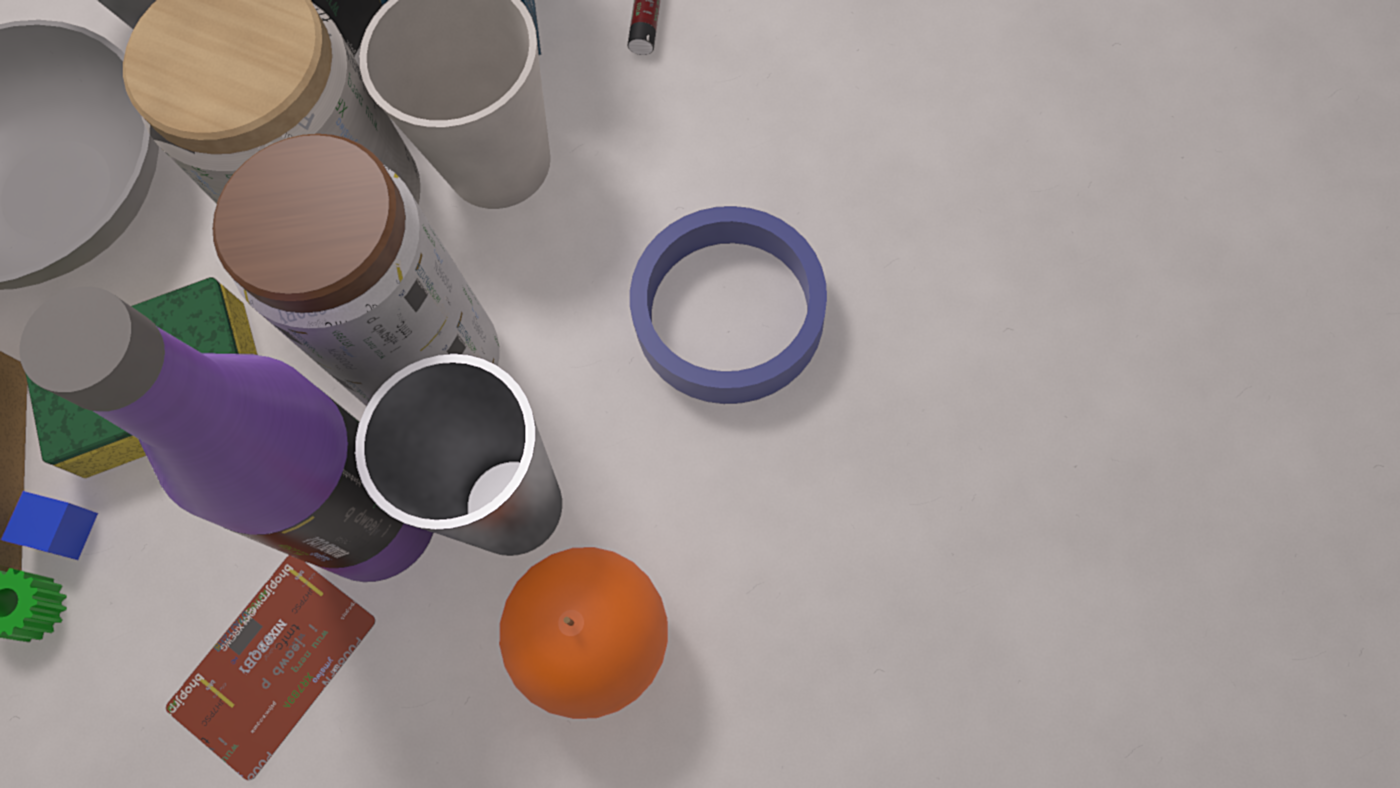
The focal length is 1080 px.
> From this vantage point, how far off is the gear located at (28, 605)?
0.478 m
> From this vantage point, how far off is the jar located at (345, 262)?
0.375 m
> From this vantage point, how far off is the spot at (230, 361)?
0.349 m
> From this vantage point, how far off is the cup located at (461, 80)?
0.536 m
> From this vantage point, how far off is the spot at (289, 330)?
0.397 m
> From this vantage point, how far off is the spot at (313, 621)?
0.490 m
